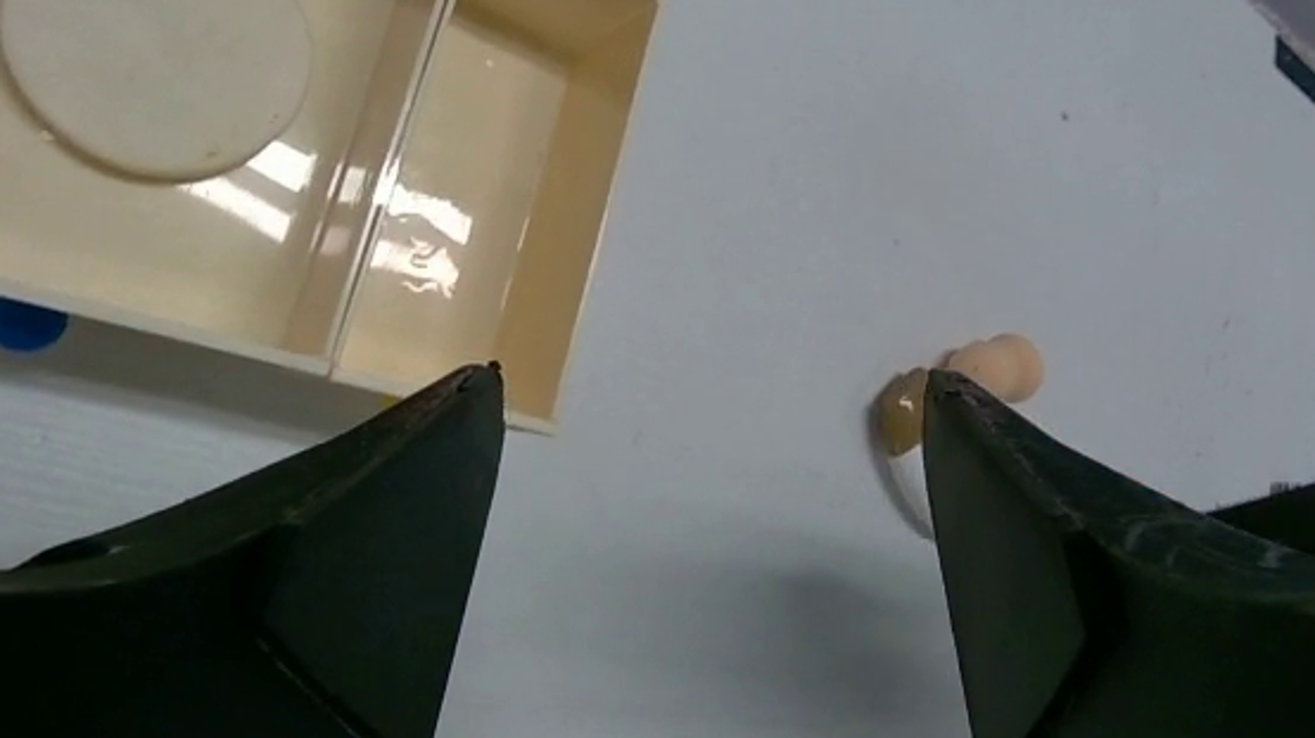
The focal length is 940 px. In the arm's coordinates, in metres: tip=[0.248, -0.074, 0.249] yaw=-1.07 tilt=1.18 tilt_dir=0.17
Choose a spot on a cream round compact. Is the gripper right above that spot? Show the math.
Cream round compact: pixel (155, 41)
Spot straight below the gripper: (324, 422)
Error right in the picture ~ -0.066 m
Error up in the picture ~ 0.121 m
Picture right, in the arm's axes = (cos(yaw), sin(yaw)) = (cos(-1.07), sin(-1.07)) = (0.480, -0.877)
Picture up, in the arm's axes = (-sin(yaw), cos(yaw)) = (0.877, 0.480)
Move = error right * picture right + error up * picture up = -0.066 * (0.480, -0.877) + 0.121 * (0.877, 0.480) = (0.074, 0.116) m
Target = tip + move = (0.248, -0.074) + (0.074, 0.116) = (0.322, 0.042) m
Distance to move = sqrt(0.074**2 + 0.116**2) = 0.138 m
Lined up (within 0.02 m)? 0.138 >= 0.02, so no
